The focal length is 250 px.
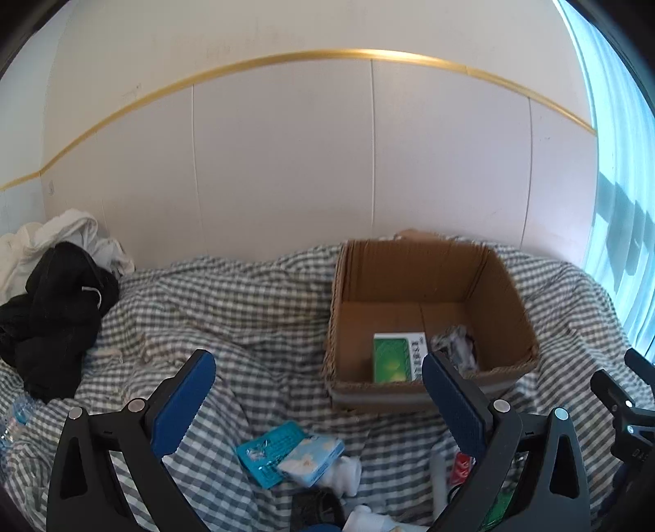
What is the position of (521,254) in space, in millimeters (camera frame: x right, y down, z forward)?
(463, -59, 436)

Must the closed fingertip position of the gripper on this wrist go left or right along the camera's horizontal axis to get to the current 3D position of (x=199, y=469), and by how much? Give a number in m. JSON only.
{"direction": "left", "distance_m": 0.125}

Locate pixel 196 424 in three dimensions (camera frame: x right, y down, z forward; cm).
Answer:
(-14.3, 16.8, 23.4)

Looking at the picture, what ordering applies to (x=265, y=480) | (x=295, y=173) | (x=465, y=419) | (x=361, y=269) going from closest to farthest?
(x=465, y=419), (x=265, y=480), (x=361, y=269), (x=295, y=173)

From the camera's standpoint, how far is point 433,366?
0.324 ft

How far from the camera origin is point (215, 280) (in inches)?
18.47

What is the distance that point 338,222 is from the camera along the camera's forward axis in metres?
0.52

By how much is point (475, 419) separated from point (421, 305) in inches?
16.85

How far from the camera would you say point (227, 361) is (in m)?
0.37

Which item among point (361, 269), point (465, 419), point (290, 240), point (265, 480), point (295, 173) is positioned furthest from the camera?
point (290, 240)

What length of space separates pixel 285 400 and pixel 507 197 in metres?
0.62

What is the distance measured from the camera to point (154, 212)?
54.4cm

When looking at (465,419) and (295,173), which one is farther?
(295,173)

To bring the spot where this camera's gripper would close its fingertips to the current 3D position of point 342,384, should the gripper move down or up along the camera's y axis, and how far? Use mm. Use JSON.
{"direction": "down", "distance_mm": 70}

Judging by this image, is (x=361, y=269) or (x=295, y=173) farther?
(x=295, y=173)

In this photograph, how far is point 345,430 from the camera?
1.021ft

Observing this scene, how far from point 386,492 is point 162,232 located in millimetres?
722

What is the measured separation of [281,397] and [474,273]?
390 mm

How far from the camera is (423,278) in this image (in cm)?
42.2

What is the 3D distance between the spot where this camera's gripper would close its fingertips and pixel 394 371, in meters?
0.21

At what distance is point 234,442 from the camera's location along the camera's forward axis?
26.2 centimetres

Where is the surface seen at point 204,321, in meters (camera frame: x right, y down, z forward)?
(-0.210, 0.076, 0.430)

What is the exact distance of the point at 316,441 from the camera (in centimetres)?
26.0

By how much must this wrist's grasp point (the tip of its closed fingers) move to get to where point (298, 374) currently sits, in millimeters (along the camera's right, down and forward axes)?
(-34, 122, 268)

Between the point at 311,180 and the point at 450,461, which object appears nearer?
the point at 450,461

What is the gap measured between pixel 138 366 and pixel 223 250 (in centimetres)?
33.3

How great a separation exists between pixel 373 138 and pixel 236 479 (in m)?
0.59
